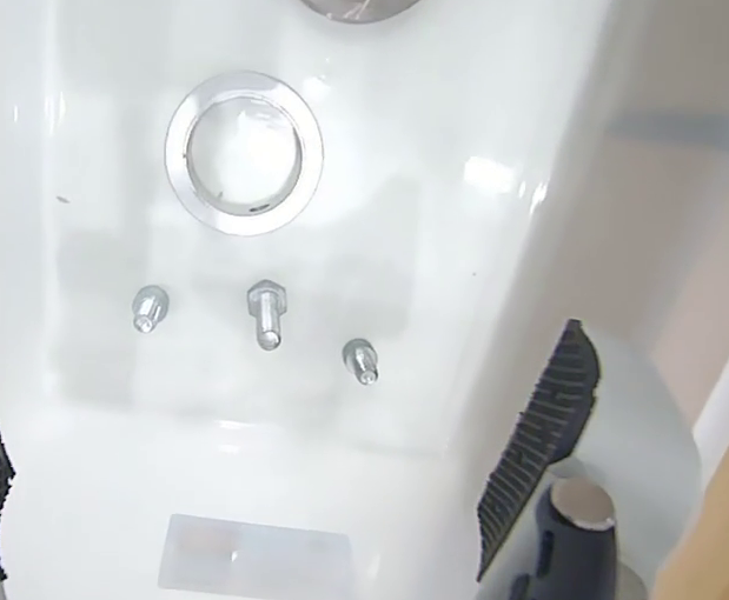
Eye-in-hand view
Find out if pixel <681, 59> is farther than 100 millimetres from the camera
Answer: yes
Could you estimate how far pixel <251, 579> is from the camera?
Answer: 16.0 centimetres
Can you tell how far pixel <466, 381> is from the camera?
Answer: 23.2 centimetres
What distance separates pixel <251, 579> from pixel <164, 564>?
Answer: 2.6 centimetres
